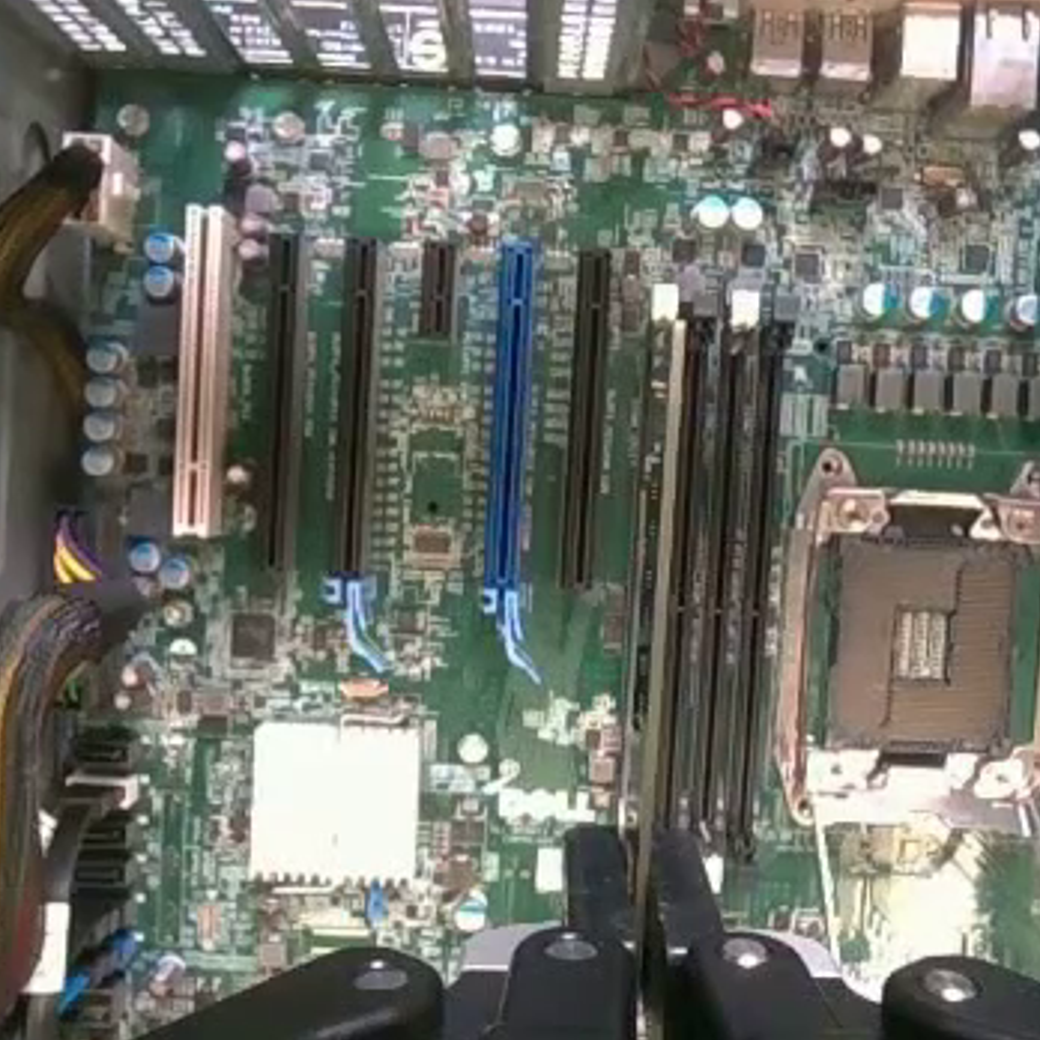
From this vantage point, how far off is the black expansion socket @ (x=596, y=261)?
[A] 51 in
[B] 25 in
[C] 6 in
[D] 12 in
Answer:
D
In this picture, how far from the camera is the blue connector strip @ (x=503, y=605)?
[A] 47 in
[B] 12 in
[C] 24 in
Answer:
B
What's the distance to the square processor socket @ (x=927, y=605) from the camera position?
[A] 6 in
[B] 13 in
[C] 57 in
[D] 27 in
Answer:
B
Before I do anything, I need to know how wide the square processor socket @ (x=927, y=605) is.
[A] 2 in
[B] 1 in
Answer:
A
